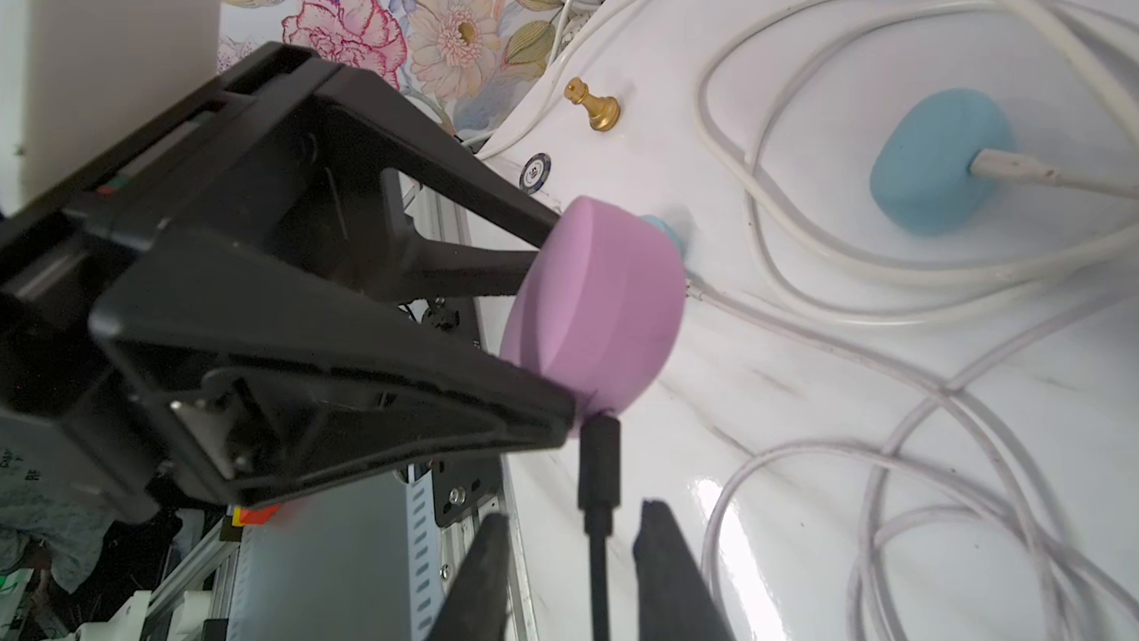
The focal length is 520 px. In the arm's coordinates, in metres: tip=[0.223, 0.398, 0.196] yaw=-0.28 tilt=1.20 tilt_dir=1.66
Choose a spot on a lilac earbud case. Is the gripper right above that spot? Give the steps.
Lilac earbud case: at (592, 316)
Where the gripper would land: (863, 591)
Offset right in the image ≈ 0.022 m, after correcting for the viewing angle (in raw pixels, the point is left of the landing spot)
Offset up in the image ≈ 0.031 m
Image right, in the arm's axes = (cos(yaw), sin(yaw)) = (cos(-0.28), sin(-0.28)) = (0.961, -0.276)
Image up, in the arm's axes = (-sin(yaw), cos(yaw)) = (0.276, 0.961)
Move = offset right × image right + offset up × image up = 0.022 × (0.961, -0.276) + 0.031 × (0.276, 0.961) = (0.030, 0.024) m
New position = tip + move = (0.223, 0.398) + (0.030, 0.024) = (0.253, 0.422) m
Distance to move = √(0.030² + 0.024²) = 0.038 m
Lined up (within 0.02 m)? 0.038 ≥ 0.02, so no
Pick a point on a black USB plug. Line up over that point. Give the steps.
Black USB plug: at (599, 458)
Where the gripper would land: (863, 591)
Offset right in the image ≈ 0.012 m, after correcting for the viewing angle (in raw pixels, the point is left of the landing spot)
Offset up in the image ≈ 0.013 m
Image right, in the arm's axes = (cos(yaw), sin(yaw)) = (cos(-0.28), sin(-0.28)) = (0.961, -0.276)
Image up, in the arm's axes = (-sin(yaw), cos(yaw)) = (0.276, 0.961)
Move = offset right × image right + offset up × image up = 0.012 × (0.961, -0.276) + 0.013 × (0.276, 0.961) = (0.015, 0.009) m
New position = tip + move = (0.223, 0.398) + (0.015, 0.009) = (0.238, 0.407) m
Distance to move = √(0.015² + 0.009²) = 0.017 m
Already lined up (within 0.02 m)? 0.017 < 0.02, so yes
